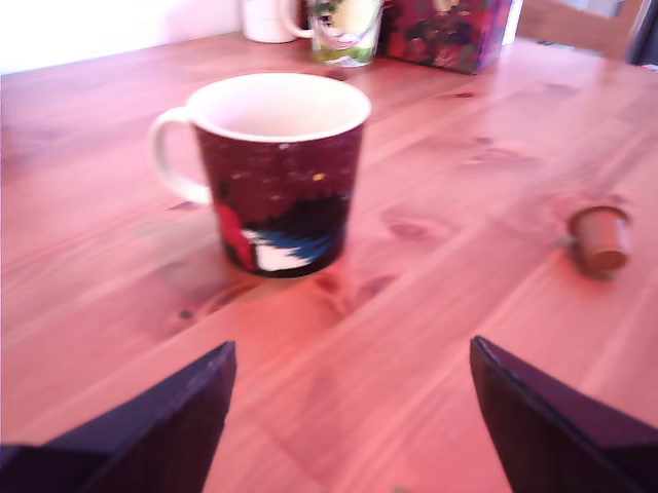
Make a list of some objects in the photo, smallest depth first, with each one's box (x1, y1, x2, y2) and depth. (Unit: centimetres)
1. dark red mug: [150, 73, 370, 277]; 18.3 cm
2. small brown cup: [569, 205, 630, 272]; 24.2 cm
3. green floral mug: [280, 0, 382, 67]; 49.1 cm
4. dark red floral box: [377, 0, 511, 74]; 49.3 cm
5. white mug: [242, 0, 299, 43]; 56.9 cm

